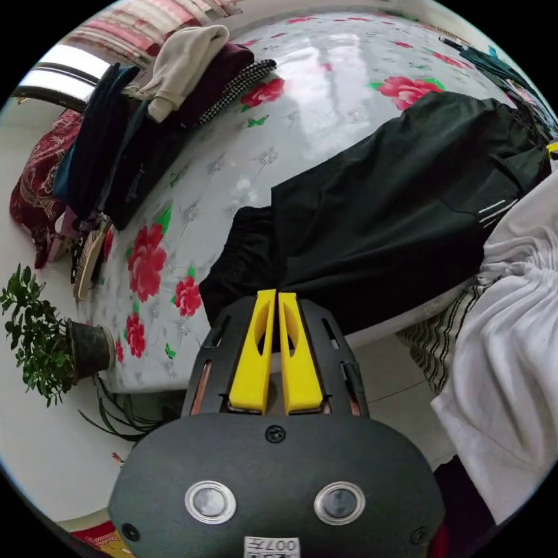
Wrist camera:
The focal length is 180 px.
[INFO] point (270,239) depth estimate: 262 mm
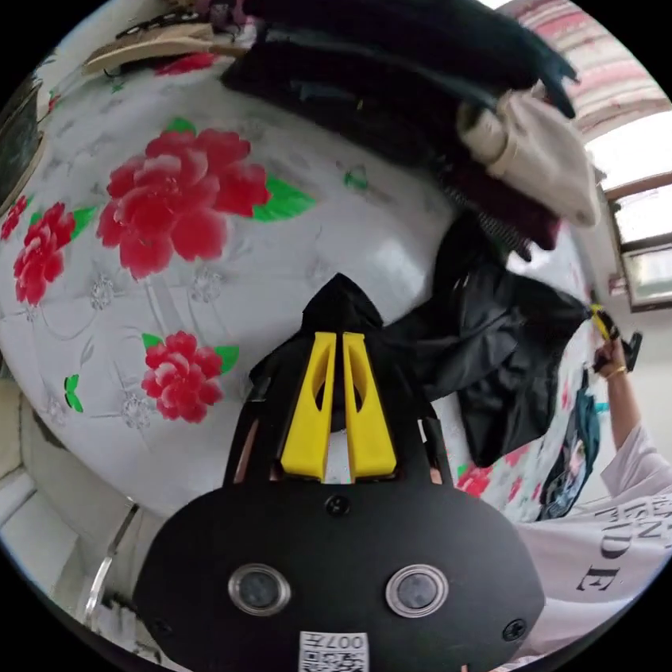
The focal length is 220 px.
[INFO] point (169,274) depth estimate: 179 mm
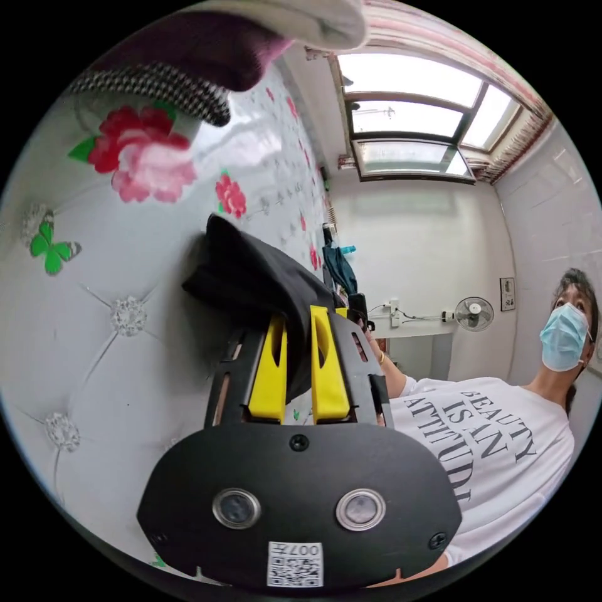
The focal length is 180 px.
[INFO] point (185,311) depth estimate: 170 mm
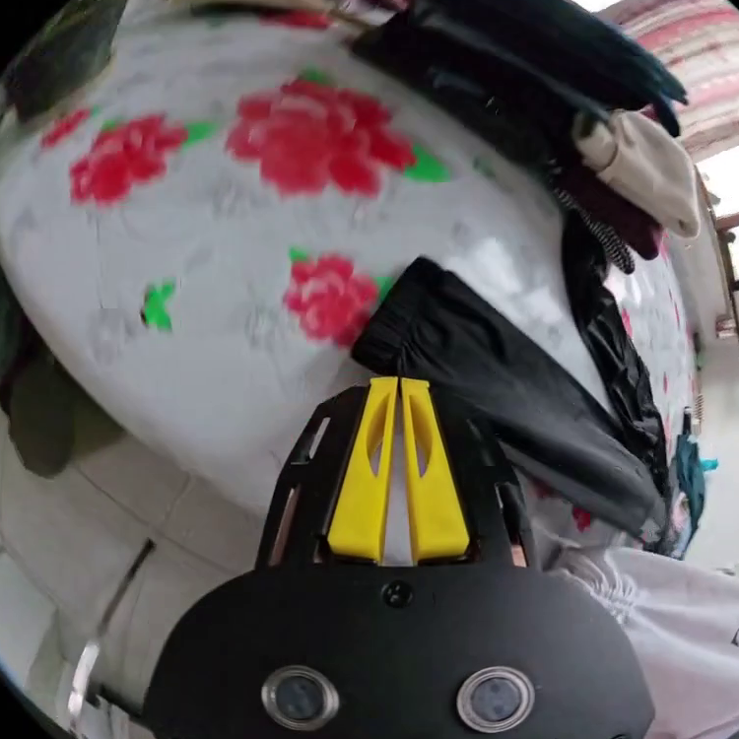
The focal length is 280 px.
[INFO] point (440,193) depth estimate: 281 mm
